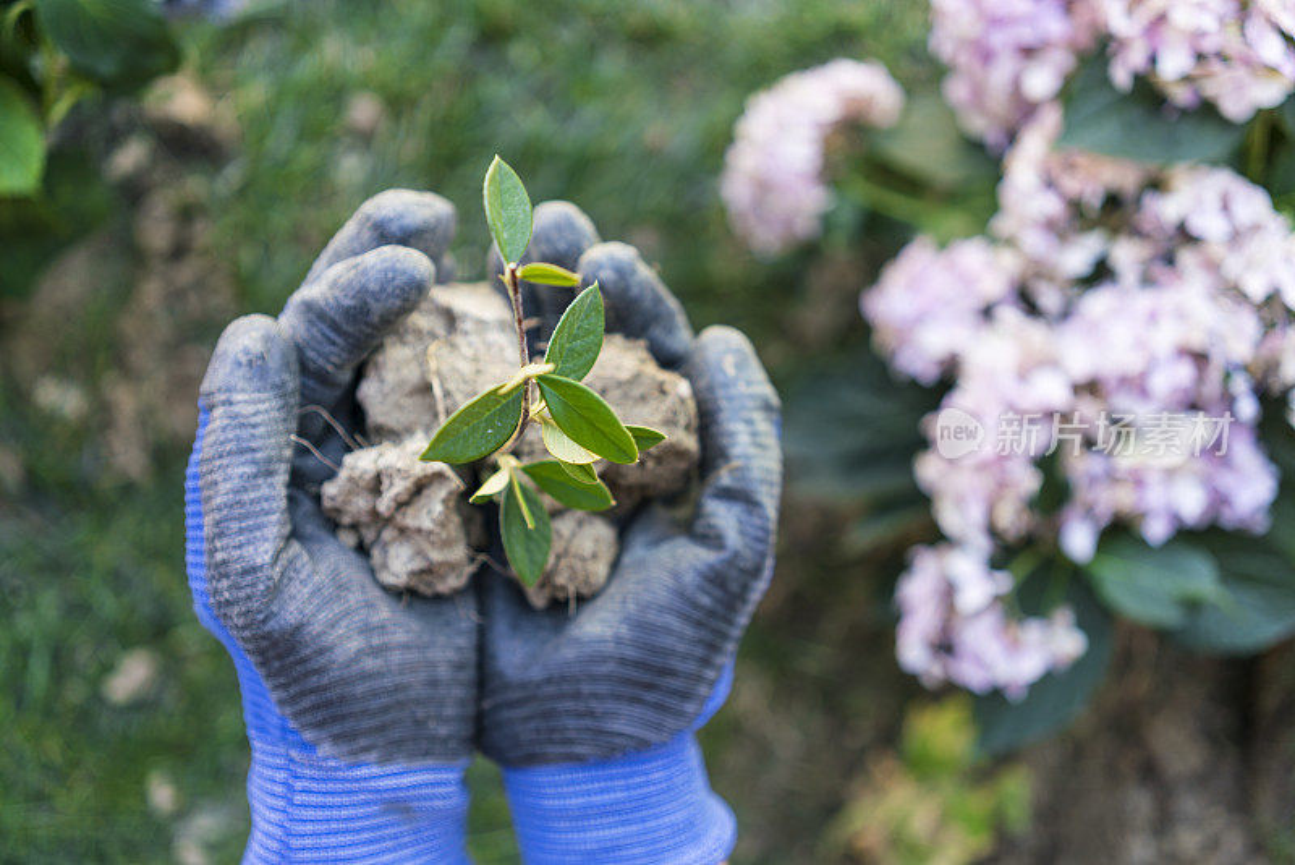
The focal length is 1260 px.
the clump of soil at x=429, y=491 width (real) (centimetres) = 11.2
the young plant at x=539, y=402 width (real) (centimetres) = 6.4
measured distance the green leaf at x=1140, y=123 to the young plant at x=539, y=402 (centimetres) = 31.3
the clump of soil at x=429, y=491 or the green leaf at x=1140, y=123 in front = clump of soil
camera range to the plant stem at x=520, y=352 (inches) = 14.5
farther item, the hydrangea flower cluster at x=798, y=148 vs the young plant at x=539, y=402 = hydrangea flower cluster
